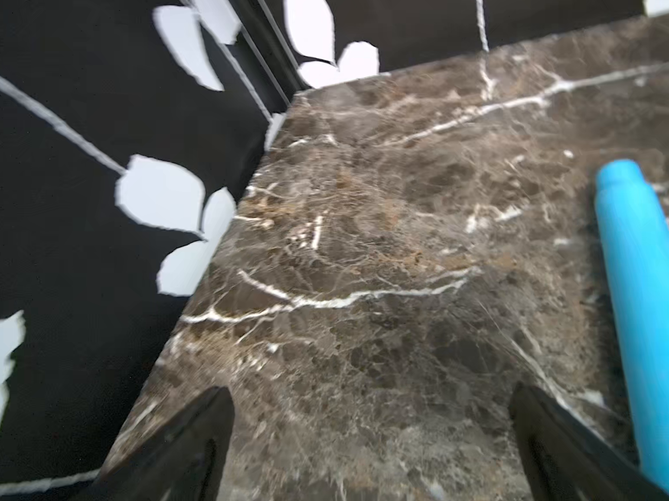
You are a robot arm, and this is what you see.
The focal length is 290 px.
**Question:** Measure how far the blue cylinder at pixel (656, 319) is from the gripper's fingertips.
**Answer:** 14.3 cm

